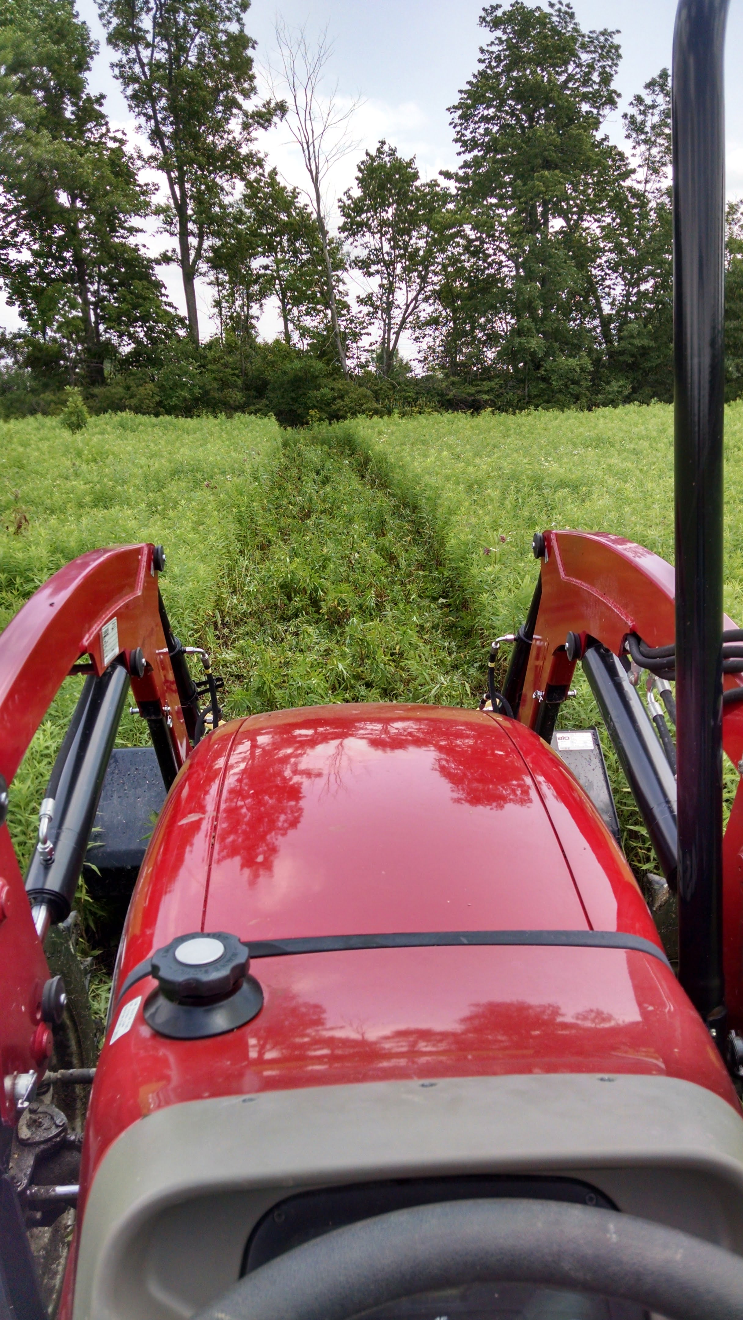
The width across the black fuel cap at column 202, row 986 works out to 10.5 cm.
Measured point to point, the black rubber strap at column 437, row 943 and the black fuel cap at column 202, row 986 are 23.4 cm apart.
